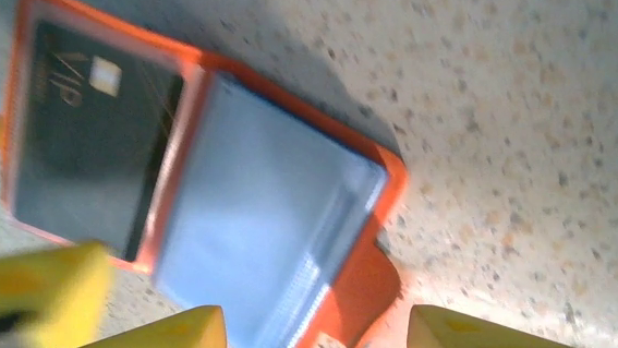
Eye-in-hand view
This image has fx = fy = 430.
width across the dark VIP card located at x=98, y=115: 5.2 centimetres
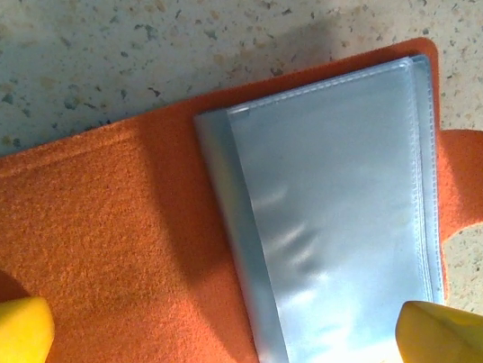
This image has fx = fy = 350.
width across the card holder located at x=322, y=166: 6.5 centimetres
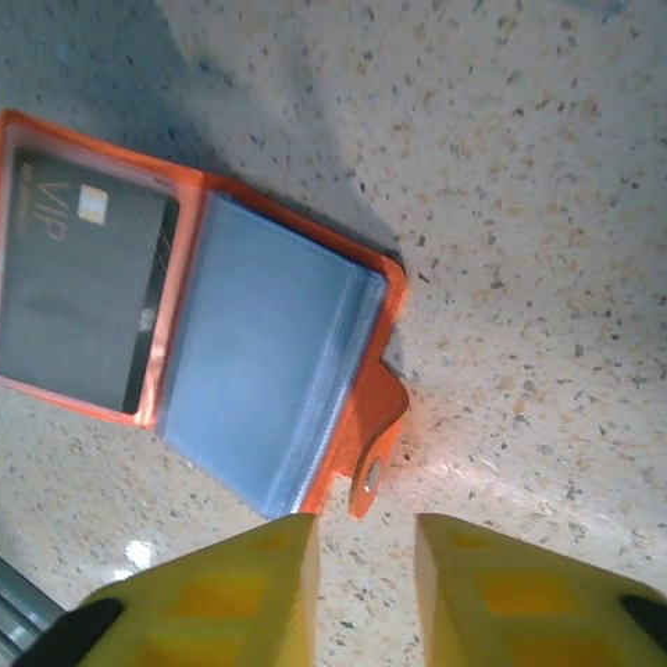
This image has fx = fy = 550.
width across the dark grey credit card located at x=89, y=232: 5.5 centimetres
